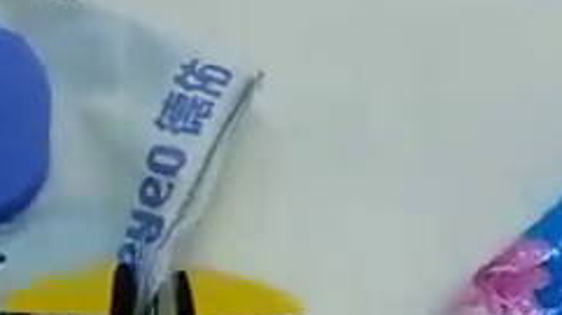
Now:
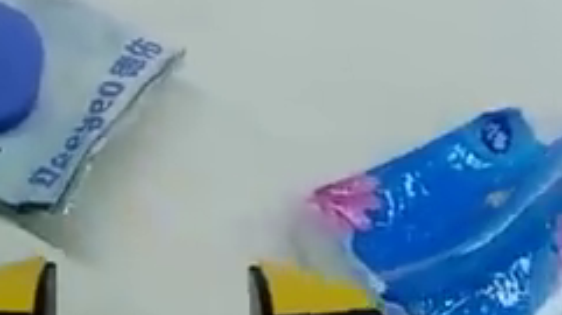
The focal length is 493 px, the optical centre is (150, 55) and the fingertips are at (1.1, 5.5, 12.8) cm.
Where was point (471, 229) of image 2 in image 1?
out of view
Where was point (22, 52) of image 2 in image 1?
[18, 94]
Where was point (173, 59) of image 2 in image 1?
[249, 89]
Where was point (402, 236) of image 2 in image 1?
out of view
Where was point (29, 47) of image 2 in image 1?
[28, 85]
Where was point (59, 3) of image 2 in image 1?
[62, 10]
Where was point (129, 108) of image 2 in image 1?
[195, 183]
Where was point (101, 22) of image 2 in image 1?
[126, 33]
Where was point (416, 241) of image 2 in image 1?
out of view
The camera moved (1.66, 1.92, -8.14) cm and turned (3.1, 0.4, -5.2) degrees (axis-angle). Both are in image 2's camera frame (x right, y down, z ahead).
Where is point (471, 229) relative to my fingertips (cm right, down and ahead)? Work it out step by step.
Match in image 1: out of view, so can't triangulate
Depth ~ 14.2 cm
Right of the camera ~ 11.5 cm
Down from the camera ~ 6.3 cm
From the fingertips = (right, down, depth) - fingertips = (11.5, 6.3, 14.2) - (1.1, 5.5, 12.8) = (10.4, 0.8, 1.4) cm
Between the fingers? no
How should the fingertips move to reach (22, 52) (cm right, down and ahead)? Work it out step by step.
Match in image 1: (18, 94)
Lens distortion: small
With the camera's turn undone = (18, 94) rotated by (-3.1, -0.4, 5.2) degrees = (9, 109)
Disparity in y = 109 - 52 = 57 px
Pixels from centre = 109 - 55 = 54 px
Depth = (focal length * move down - pixels from centre * move ahead) / disparity = (493 * 1.92 - 54 * (-8.14)) / 57 = (946.56 - (-439.56)) / 57 = 1386.12 / 57 = 24.3 cm
Right of the camera ~ -6.5 cm
Down from the camera ~ -0.1 cm
From the fingertips = (right, down, depth) - fingertips = (-6.5, -0.1, 24.3) - (1.1, 5.5, 12.8) = (-7.6, -5.6, 11.5) cm
Between the fingers? no
